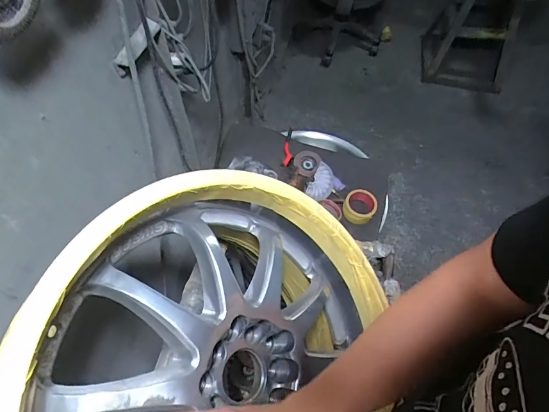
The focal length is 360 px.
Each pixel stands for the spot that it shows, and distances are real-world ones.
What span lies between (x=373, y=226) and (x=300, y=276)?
0.469 m

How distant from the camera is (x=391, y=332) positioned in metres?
0.343

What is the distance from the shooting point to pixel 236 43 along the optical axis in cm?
112.5

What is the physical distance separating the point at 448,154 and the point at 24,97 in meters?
1.411

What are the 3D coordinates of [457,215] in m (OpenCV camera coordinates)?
(0.712, 0.037, 1.405)

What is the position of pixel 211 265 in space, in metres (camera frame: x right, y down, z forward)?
(-0.073, 0.069, 0.418)

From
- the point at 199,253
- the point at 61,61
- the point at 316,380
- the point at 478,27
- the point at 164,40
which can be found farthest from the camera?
the point at 478,27

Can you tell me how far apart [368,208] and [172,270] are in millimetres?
551

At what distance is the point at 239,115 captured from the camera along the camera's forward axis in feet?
4.733

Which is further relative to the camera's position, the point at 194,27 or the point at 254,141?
the point at 254,141

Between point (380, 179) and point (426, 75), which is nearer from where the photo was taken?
point (380, 179)

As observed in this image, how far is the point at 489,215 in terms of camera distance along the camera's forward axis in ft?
4.603

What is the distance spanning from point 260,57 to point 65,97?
3.191 ft

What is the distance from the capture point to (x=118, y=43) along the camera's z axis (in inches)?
22.30

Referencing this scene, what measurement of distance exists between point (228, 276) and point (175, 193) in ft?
0.372

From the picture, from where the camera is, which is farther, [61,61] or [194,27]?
[194,27]

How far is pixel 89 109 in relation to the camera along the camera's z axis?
55.4 centimetres

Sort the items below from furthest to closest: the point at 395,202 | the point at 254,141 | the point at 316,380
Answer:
1. the point at 395,202
2. the point at 254,141
3. the point at 316,380

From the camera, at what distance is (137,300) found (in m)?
0.359

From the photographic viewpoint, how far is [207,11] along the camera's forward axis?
834 mm

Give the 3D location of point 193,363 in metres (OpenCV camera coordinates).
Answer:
(-0.081, 0.157, 0.359)

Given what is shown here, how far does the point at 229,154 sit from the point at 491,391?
0.991 metres

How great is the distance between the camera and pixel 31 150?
0.474 meters
